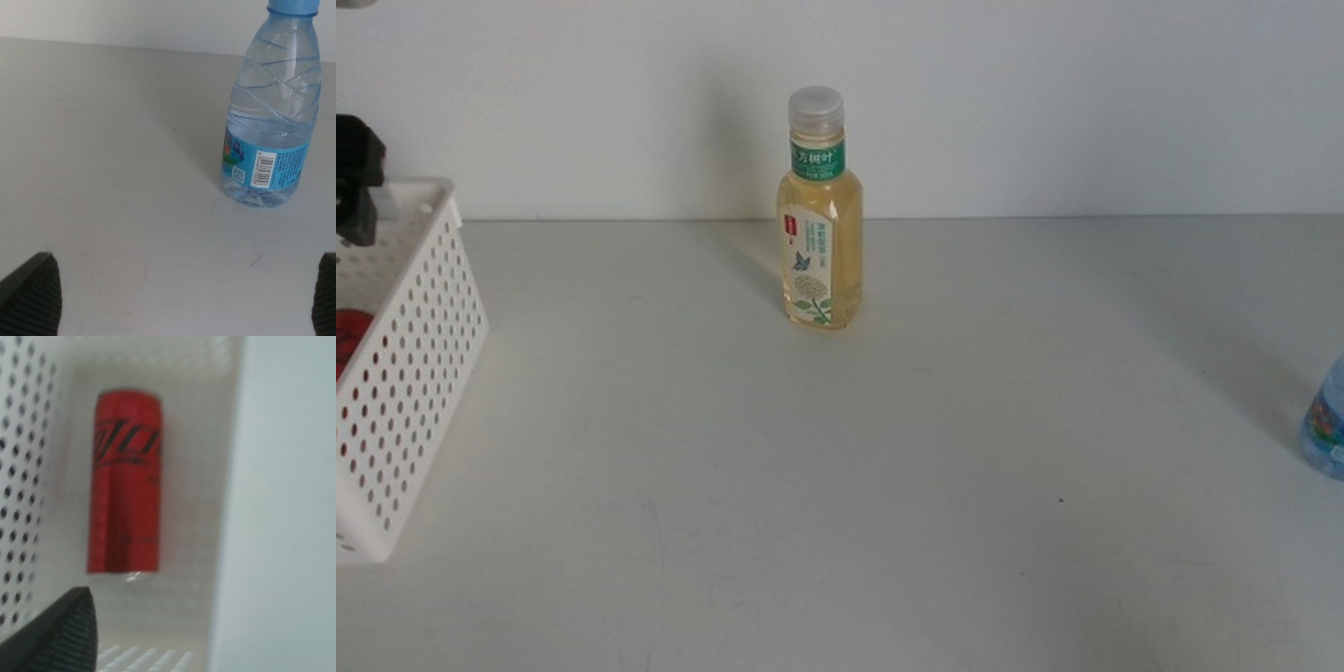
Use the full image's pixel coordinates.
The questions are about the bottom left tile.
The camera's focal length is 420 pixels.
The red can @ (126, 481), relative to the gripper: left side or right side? Aligning the TCP with the red can @ (126, 481) requires a shift to the left.
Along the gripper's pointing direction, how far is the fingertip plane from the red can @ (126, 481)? The remaining forward travel before the fingers are even with the red can @ (126, 481) is 19.4 centimeters.
